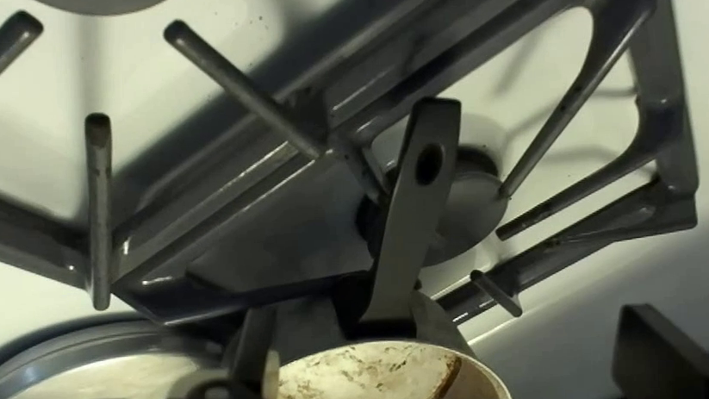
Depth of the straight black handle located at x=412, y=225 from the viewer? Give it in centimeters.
The depth is 25.0 centimeters.

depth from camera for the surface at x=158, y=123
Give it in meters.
I'd estimate 0.261 meters.

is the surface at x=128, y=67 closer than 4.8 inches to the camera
no

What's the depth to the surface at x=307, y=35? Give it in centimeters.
It's about 24.7 centimeters away.

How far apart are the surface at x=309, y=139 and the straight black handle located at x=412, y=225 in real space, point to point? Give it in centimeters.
It's about 5.7 centimeters.

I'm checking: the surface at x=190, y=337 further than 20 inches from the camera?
no

